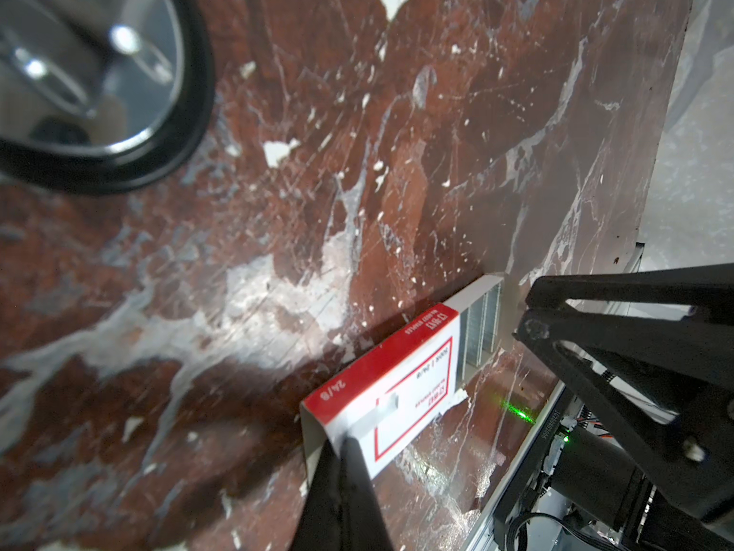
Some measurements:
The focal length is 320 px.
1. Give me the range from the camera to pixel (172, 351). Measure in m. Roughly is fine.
Close to 0.06 meters.
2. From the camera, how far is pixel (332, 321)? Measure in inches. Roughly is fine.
Somewhere near 4 inches.
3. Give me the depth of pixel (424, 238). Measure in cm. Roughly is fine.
About 12 centimeters.
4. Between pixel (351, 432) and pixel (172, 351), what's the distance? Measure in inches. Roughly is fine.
Looks like 2 inches.
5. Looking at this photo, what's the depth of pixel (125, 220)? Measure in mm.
Around 53 millimeters.
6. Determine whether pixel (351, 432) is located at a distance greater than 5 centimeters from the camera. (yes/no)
yes
